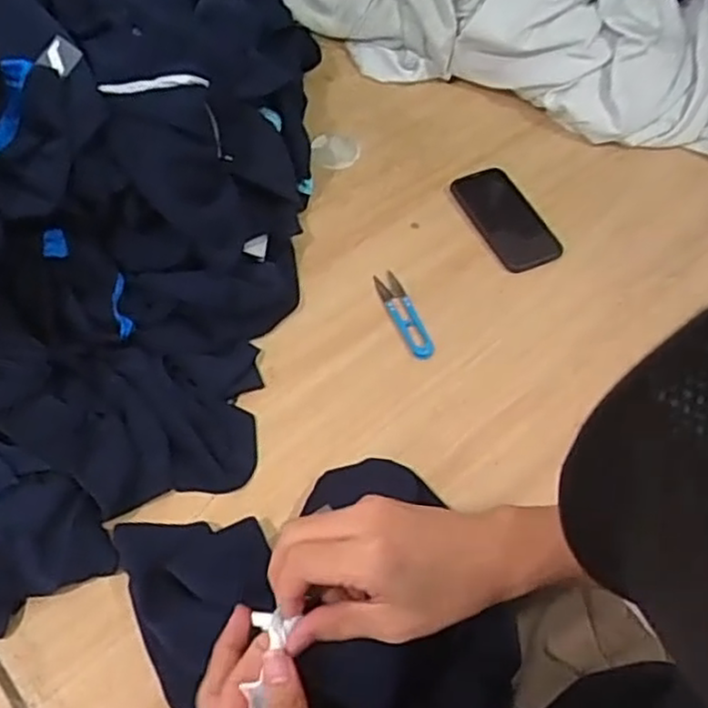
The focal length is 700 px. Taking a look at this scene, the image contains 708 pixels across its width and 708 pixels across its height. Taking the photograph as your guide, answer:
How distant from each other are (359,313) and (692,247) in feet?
1.357

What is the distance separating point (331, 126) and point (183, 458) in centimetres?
50.7

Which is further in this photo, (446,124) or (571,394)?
(446,124)

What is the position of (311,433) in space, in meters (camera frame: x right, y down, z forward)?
(-0.041, 0.078, 0.686)

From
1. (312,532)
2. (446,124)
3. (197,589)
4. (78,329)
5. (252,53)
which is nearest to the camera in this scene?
(312,532)

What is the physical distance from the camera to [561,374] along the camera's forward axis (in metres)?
0.738

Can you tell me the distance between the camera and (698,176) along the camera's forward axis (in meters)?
0.905

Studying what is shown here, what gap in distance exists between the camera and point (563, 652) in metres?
0.590

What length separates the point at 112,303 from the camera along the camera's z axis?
67.3cm

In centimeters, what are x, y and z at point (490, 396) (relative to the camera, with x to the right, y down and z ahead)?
(14.0, 4.3, 71.8)

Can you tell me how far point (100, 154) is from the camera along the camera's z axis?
62.9cm

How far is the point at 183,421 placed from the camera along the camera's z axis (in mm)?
667

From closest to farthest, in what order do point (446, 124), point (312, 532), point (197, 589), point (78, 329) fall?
point (312, 532) → point (197, 589) → point (78, 329) → point (446, 124)

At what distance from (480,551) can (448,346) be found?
358mm

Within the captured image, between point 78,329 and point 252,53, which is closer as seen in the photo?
point 78,329

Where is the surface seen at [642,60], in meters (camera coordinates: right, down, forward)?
(0.369, -0.376, 0.903)

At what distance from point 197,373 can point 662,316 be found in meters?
0.511

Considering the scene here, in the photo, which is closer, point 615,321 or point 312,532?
point 312,532

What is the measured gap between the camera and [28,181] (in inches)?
24.44

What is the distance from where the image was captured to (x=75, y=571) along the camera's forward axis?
595mm

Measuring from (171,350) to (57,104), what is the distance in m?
0.240

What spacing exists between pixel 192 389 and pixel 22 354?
15.4cm

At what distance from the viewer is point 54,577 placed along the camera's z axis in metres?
0.590
